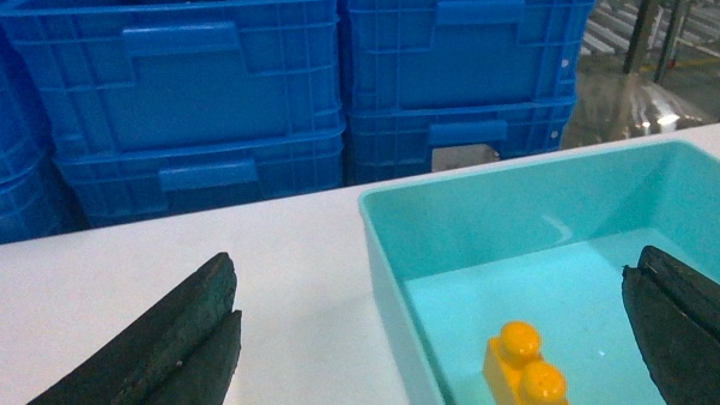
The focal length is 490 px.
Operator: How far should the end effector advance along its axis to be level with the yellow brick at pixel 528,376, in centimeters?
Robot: 10.1 cm forward.
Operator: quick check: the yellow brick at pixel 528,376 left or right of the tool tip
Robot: Easy: right.
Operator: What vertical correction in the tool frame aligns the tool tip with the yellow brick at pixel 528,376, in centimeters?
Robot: Move 18.8 cm down.
